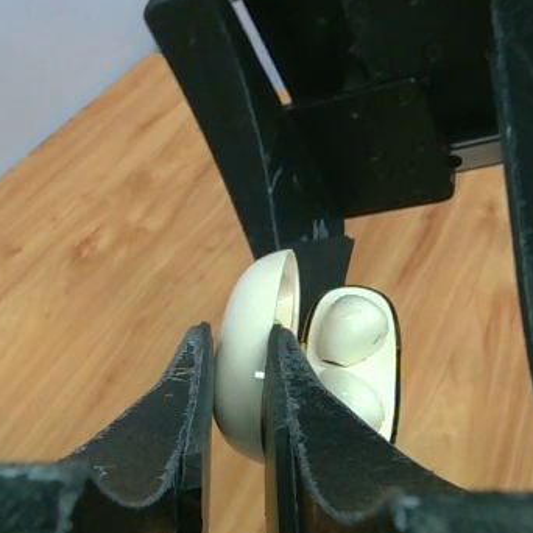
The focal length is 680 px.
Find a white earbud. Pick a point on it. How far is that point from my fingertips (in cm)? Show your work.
Where the fingertips would meet: pixel (242, 342), depth ≈ 14.9 cm
White earbud: pixel (354, 328), depth ≈ 15.5 cm
Ahead = object depth - fingertip depth = 15.5 - 14.9 = 0.6 cm
Right of the fingertips ≈ 2.6 cm
Down from the fingertips ≈ -0.3 cm
Distance = sqrt(ahead^2 + right^2 + down^2) = sqrt(0.6^2 + 2.6^2 + (-0.3)^2) = 2.7 cm
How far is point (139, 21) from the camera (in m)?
0.900
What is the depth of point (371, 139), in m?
0.205
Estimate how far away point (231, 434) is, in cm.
13.8
